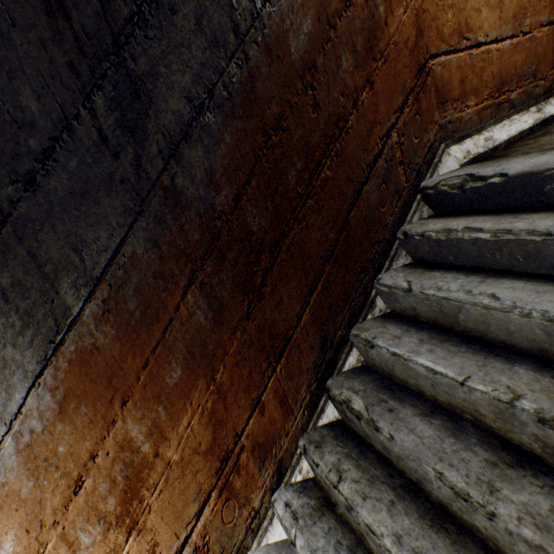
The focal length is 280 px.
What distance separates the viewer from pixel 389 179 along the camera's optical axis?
148cm

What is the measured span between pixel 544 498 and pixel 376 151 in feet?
4.67

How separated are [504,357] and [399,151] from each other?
3.59ft

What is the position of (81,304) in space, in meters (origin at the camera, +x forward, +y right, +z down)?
(0.89, -0.63, 0.09)

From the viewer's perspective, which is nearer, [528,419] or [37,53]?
[37,53]

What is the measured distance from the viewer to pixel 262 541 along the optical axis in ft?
4.48

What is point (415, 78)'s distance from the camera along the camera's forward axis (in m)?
1.47

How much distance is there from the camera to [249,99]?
3.48 ft

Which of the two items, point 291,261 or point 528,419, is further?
point 291,261

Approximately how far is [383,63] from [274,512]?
2243 millimetres

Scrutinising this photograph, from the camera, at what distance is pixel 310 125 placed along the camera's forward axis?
120 cm

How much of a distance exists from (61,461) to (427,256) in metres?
1.75

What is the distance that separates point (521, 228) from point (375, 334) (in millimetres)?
729

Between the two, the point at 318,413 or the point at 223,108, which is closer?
the point at 223,108

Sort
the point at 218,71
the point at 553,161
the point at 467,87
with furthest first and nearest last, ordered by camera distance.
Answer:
1. the point at 467,87
2. the point at 553,161
3. the point at 218,71

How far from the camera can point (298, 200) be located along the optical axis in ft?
4.01

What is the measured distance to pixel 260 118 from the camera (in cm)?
109

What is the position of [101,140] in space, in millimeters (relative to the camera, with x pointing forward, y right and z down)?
(857, -542, -422)

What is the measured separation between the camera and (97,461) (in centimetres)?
98

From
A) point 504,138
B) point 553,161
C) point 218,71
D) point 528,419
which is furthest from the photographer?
point 504,138

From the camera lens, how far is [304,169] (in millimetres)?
1217

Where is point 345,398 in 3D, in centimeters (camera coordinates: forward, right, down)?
(132, 33, 58)

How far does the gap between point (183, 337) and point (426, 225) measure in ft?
4.29
